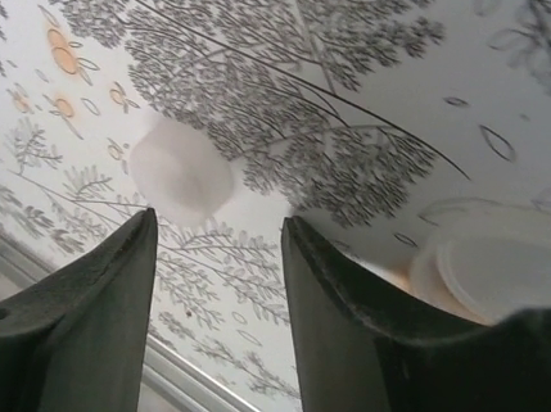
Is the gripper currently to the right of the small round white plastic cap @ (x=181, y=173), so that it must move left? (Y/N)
Y
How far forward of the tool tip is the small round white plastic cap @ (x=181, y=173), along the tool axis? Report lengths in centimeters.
Around 2.3 centimeters forward.
